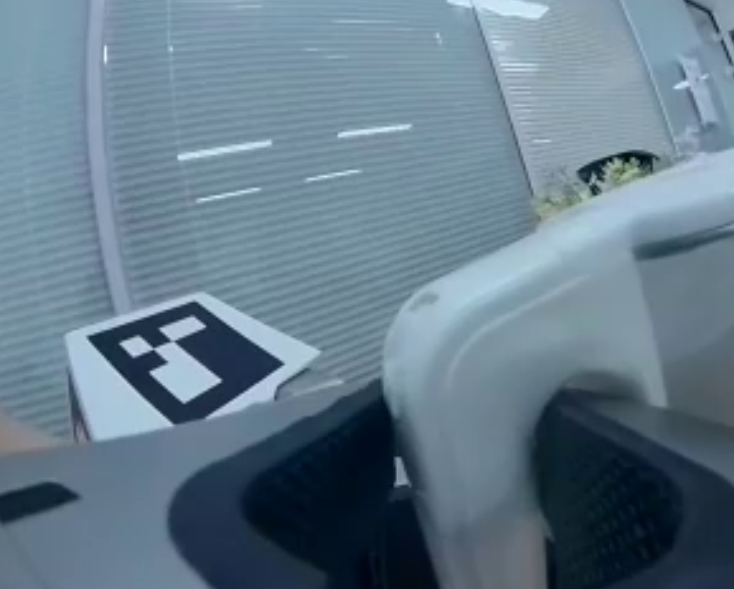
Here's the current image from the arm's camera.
How far into the scene is the spot at pixel x=694, y=26, counting from the camera? Tell me briefly.
=> The depth of the spot at pixel x=694, y=26 is 59.9 inches.
Depth estimate for the spot at pixel x=605, y=24, please. Use a full sentence.
=> Looking through the camera, the spot at pixel x=605, y=24 is about 46.3 inches away.
How far is the spot at pixel x=694, y=26 away from the spot at pixel x=425, y=234? Use a full sentence.
=> The distance separating the spot at pixel x=694, y=26 and the spot at pixel x=425, y=234 is roughly 103.7 inches.
Guess how far the spot at pixel x=717, y=19 is from the lens. Use a full sentence.
=> The camera sees the spot at pixel x=717, y=19 at a depth of 68.0 inches.
How far into the scene is the spot at pixel x=435, y=13, counting from the camera? Use a full sentence.
=> Along the camera's viewing axis, the spot at pixel x=435, y=13 is 36.2 inches out.
In this image, which is closer: the spot at pixel x=481, y=92 or the spot at pixel x=709, y=13? Use a full sentence.
=> Of the spot at pixel x=481, y=92 and the spot at pixel x=709, y=13, the shallower in depth is the spot at pixel x=481, y=92.
